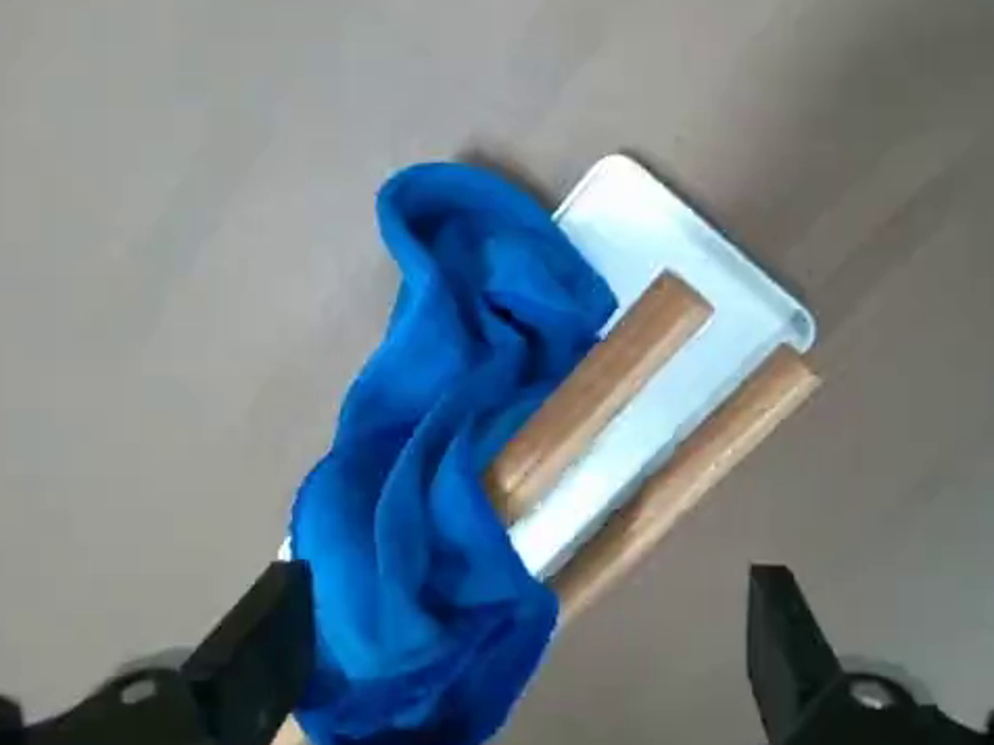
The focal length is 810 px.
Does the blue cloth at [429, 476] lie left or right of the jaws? Left.
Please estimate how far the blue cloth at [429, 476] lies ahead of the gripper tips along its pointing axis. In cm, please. ~5.9 centimetres.
